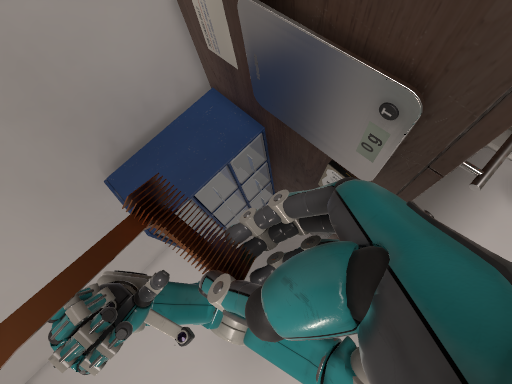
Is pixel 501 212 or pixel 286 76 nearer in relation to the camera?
pixel 286 76

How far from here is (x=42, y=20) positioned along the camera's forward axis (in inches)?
12.78

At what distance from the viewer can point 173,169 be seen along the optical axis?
0.512m

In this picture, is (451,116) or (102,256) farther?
(451,116)

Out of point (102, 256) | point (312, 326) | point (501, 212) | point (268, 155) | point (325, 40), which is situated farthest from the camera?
point (501, 212)

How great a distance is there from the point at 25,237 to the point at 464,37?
2.289ft

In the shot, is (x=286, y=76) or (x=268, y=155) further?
(x=268, y=155)

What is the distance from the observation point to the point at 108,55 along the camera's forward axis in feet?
1.327

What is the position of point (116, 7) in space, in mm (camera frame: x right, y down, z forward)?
(-197, -261, 371)

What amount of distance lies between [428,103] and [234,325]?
37.4 centimetres

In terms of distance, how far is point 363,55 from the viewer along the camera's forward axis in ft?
0.763

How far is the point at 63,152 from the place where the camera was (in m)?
0.453

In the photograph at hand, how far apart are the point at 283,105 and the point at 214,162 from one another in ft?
0.637

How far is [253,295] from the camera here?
0.073 metres

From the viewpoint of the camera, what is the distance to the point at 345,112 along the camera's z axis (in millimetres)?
278

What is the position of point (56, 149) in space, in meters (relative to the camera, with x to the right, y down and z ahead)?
(-0.335, -0.071, 0.441)

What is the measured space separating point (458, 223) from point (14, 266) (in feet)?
4.009

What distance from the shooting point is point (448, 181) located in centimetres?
93.6

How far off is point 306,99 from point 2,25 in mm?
361

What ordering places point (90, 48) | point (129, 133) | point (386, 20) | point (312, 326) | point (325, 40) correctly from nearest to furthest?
point (312, 326) → point (386, 20) → point (325, 40) → point (90, 48) → point (129, 133)

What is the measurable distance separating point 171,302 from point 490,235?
1020mm

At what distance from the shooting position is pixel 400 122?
23.3 cm

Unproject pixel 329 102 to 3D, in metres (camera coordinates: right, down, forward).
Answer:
(0.080, -0.097, 0.286)
